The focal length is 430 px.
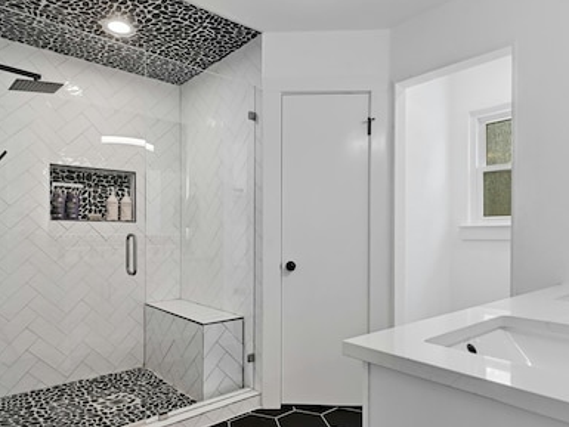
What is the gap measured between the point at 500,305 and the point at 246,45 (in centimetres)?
241

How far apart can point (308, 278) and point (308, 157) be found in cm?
79

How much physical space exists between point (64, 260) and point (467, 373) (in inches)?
111

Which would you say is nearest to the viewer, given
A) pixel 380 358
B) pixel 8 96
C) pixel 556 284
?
pixel 380 358

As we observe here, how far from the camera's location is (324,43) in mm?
2880

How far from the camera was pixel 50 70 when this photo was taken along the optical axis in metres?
2.85

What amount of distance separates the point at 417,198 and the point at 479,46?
114 centimetres

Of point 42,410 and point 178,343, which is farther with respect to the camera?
point 178,343

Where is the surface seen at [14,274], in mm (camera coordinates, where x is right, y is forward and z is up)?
(-1767, 2654, -397)

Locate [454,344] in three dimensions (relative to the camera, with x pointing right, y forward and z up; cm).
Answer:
(42, 107, -33)

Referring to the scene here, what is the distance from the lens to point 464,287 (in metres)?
3.63

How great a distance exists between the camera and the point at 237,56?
3.17m

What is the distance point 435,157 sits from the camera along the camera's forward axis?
140 inches

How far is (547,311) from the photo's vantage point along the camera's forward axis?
4.53ft

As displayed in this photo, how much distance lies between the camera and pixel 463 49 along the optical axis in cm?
253

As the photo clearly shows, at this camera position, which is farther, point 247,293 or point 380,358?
point 247,293

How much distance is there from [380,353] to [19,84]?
2748 millimetres

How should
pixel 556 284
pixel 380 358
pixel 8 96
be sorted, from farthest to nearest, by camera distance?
pixel 8 96 > pixel 556 284 > pixel 380 358

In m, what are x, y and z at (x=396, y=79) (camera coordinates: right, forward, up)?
(0.70, 2.82, 0.84)

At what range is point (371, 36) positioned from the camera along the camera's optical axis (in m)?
2.90

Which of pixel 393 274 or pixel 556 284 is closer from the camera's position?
pixel 556 284

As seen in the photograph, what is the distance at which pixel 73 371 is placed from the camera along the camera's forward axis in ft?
9.45

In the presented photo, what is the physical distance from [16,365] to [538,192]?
126 inches
